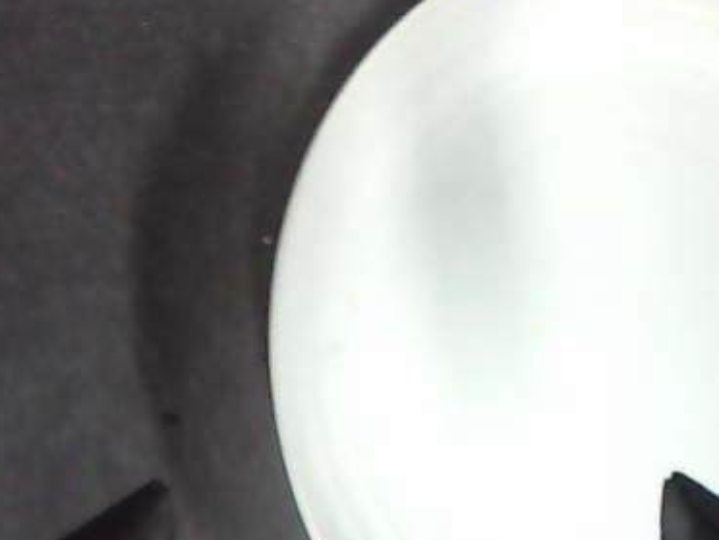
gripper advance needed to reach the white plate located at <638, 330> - 11.0 centimetres
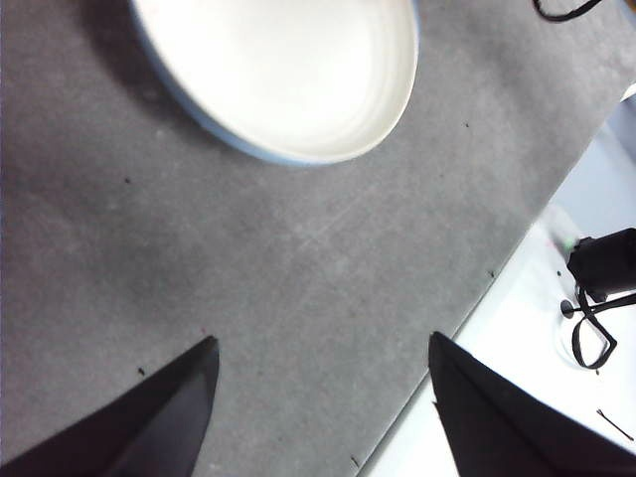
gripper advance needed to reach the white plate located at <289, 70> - 27.3 centimetres
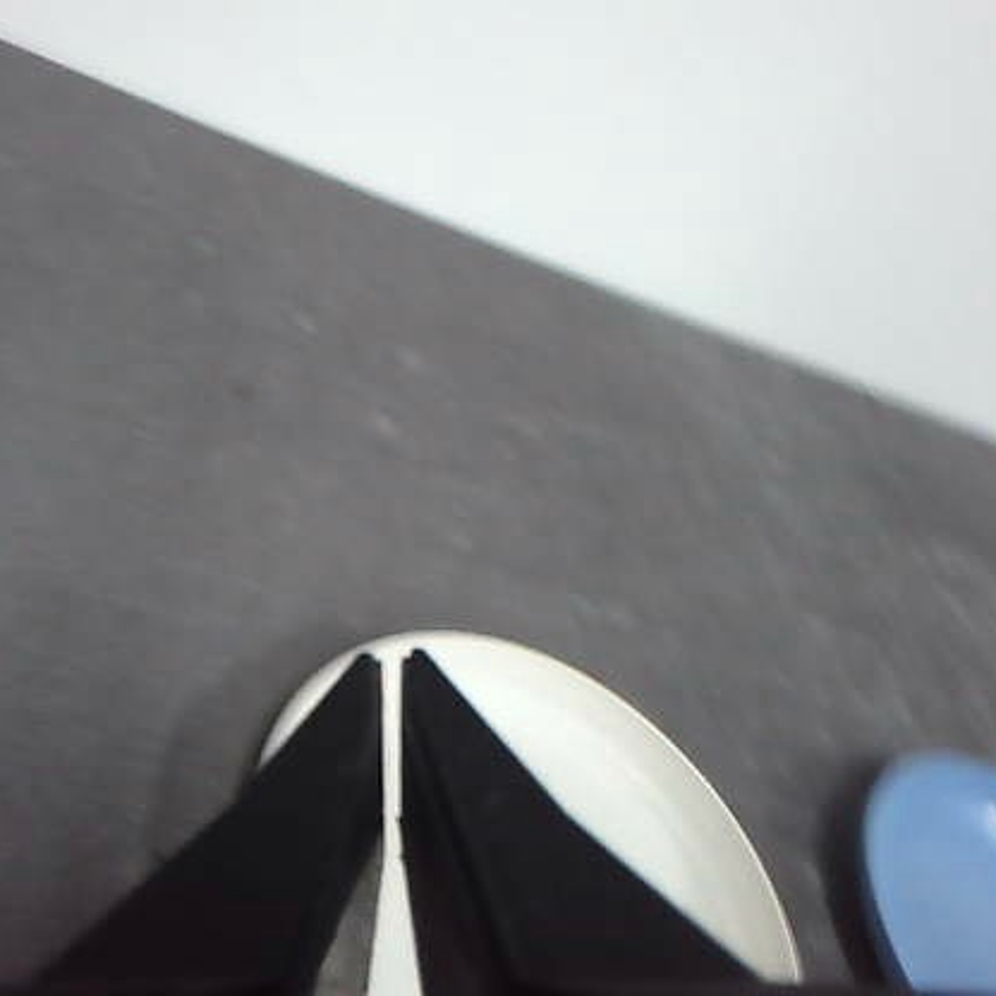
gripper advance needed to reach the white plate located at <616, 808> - 23.7 centimetres
